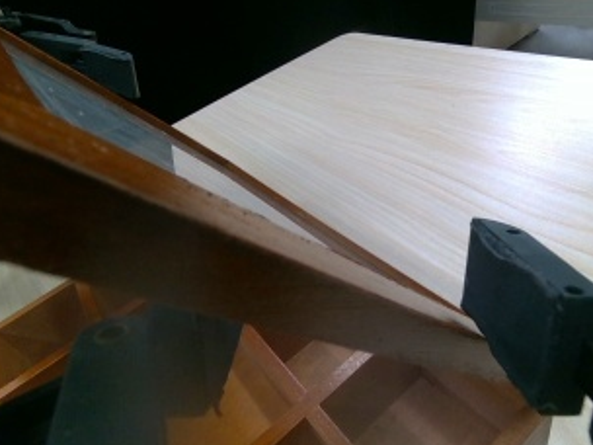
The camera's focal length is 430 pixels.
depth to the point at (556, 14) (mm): 1518
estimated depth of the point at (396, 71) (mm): 528
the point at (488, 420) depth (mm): 194
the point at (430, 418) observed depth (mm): 204
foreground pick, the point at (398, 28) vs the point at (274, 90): point at (274, 90)
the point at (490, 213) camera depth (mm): 295
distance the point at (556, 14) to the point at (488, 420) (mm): 1813
